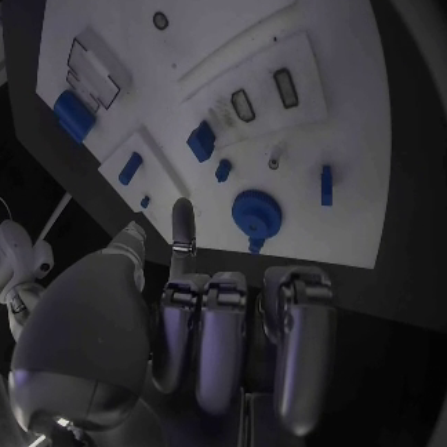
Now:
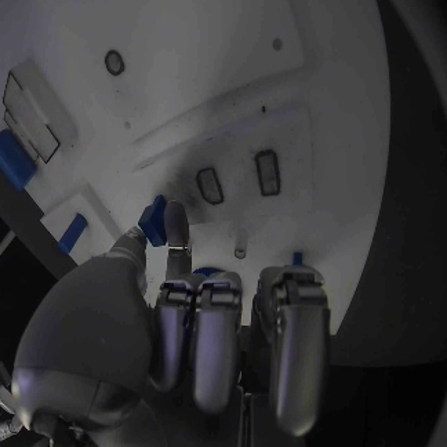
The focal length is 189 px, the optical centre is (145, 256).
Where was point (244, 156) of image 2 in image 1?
[266, 77]
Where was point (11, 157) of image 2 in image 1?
[73, 112]
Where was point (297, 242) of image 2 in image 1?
[324, 154]
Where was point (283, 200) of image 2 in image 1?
[303, 110]
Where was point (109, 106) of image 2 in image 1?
[158, 54]
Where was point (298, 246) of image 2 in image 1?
[326, 159]
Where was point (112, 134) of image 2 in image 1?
[162, 77]
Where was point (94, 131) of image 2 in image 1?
[146, 77]
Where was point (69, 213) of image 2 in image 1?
[126, 153]
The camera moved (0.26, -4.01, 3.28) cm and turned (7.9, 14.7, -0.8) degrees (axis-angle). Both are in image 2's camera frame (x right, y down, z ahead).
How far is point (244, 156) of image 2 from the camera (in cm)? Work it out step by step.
Same point in image 1: (266, 77)
Lens distortion: too large to triangulate
Estimated depth ~ 9.0 cm
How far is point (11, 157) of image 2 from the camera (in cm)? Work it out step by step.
Same point in image 1: (73, 112)
Lens distortion: too large to triangulate
Estimated depth ~ 17.4 cm
